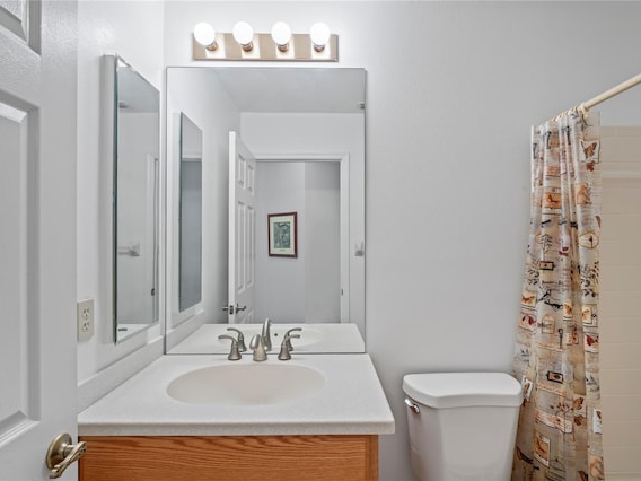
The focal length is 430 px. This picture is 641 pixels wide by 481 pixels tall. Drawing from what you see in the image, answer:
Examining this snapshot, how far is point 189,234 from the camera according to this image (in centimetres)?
173

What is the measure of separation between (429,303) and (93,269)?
119cm

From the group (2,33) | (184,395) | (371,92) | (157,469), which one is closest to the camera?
(2,33)

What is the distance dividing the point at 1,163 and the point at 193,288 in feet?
3.62

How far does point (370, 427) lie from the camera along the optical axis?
3.66 feet

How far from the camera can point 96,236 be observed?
126cm

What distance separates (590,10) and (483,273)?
3.77ft

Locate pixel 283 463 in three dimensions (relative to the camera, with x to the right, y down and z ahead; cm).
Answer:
(-9, 58, 112)

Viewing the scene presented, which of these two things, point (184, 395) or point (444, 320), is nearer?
point (184, 395)

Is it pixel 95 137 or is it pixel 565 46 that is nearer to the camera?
pixel 95 137

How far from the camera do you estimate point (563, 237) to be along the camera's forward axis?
1.51 metres

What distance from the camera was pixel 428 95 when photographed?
5.62ft

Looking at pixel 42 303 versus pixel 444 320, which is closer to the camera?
pixel 42 303

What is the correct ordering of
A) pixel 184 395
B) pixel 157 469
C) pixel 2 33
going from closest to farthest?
pixel 2 33
pixel 157 469
pixel 184 395

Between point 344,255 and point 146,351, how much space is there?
804 millimetres

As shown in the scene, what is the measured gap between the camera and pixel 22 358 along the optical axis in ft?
2.31

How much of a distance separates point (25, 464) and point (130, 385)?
2.23 ft

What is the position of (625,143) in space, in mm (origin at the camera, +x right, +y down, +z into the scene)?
(1280, -405, 1775)

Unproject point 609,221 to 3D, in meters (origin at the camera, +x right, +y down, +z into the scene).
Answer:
(1.23, -0.08, 1.80)

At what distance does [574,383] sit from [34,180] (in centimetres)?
165

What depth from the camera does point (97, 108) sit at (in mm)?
1258

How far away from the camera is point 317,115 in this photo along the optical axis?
1.71m

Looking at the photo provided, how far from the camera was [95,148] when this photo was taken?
1250 mm
